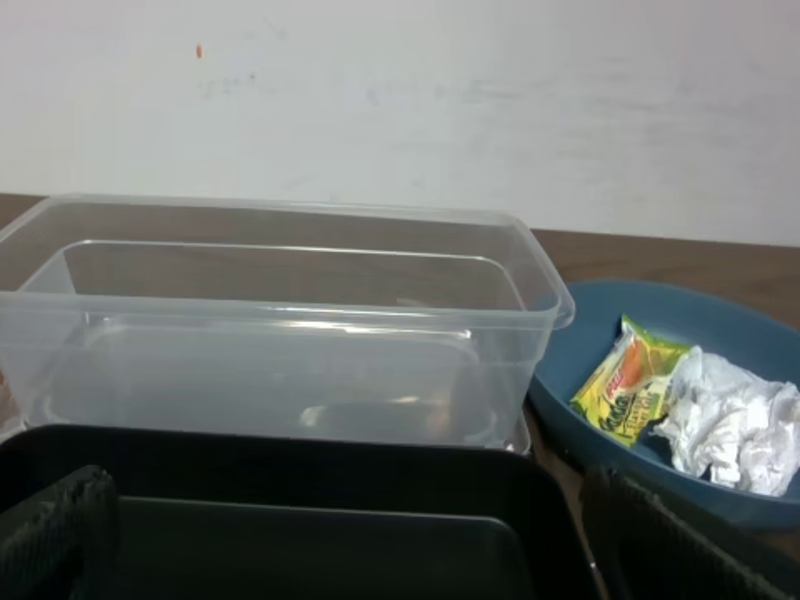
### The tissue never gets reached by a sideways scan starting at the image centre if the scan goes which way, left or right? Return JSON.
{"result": "left"}

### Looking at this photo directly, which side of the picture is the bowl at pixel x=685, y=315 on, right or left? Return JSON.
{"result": "right"}

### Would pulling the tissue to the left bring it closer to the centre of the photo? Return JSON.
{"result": "yes"}

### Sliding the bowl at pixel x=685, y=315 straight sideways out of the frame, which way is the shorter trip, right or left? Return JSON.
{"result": "right"}

